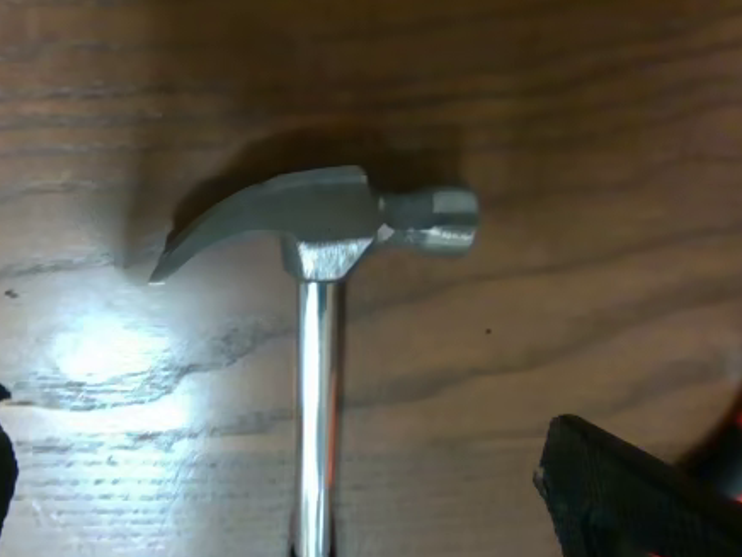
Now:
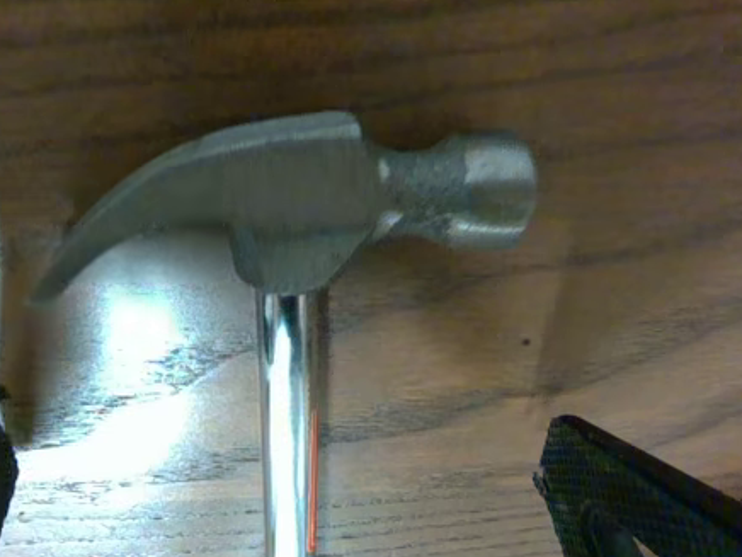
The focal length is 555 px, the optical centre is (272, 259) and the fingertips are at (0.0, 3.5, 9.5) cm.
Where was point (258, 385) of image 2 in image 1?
[294, 359]
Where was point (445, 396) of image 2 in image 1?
[429, 372]
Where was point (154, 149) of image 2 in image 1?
[233, 187]
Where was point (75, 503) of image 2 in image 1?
[151, 450]
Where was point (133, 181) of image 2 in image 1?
[219, 208]
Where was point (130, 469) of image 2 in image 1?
[195, 423]
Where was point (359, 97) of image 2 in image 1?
[372, 154]
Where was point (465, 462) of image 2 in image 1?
[446, 428]
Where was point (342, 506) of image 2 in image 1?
[353, 463]
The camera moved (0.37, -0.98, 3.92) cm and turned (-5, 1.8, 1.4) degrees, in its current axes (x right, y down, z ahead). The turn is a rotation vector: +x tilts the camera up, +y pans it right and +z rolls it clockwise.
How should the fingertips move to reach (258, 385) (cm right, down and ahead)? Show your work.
In image 1: (294, 359)
Lens distortion: small
Without the rotation = (294, 359) rotated by (5, -1.8, -1.4) degrees = (278, 309)
Disparity in y = 309 - 385 = -76 px
Pixels from centre = 309 - 259 = 50 px
Depth = (focal length * move down - pixels from centre * move ahead) / disparity = (555 * (-0.98) - 50 * 3.92) / (-76) = (-543.9 - 196) / (-76) = -739.9 / (-76) = 9.7 cm
Right of the camera = (x - centre x) * depth / focal length = (258 - 272) * 9.7 / 555 = -0.2 cm
Down from the camera = (y - centre y) * depth / focal length = (385 - 259) * 9.7 / 555 = 2.2 cm
From the fingertips = (right, down, depth) - fingertips = (-0.2, 2.2, 9.7) - (0.0, 3.5, 9.5) = (-0.2, -1.3, 0.2) cm
Between the fingers? maybe
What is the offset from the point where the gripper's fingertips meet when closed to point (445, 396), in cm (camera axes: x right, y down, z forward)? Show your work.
In image 1: (429, 372)
Lens distortion: small
Without the rotation = (429, 372) rotated by (5, -1.8, -1.4) degrees = (410, 318)
Disparity in y = 318 - 396 = -78 px
Pixels from centre = 318 - 259 = 59 px
Depth = (focal length * move down - pixels from centre * move ahead) / disparity = (555 * (-0.98) - 59 * 3.92) / (-78) = (-543.9 - 231.28) / (-78) = -775.18 / (-78) = 9.9 cm
Right of the camera = (x - centre x) * depth / focal length = (445 - 272) * 9.9 / 555 = 3.1 cm
Down from the camera = (y - centre y) * depth / focal length = (396 - 259) * 9.9 / 555 = 2.4 cm
From the fingertips = (right, down, depth) - fingertips = (3.1, 2.4, 9.9) - (0.0, 3.5, 9.5) = (3.1, -1.1, 0.4) cm
Between the fingers? maybe
